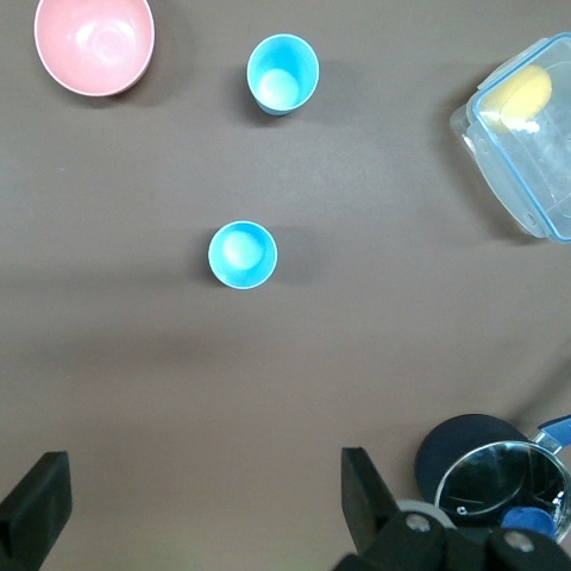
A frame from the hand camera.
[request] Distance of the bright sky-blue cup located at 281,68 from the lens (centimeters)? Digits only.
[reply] 54.1
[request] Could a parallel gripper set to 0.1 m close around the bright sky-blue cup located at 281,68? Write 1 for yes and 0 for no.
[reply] 1
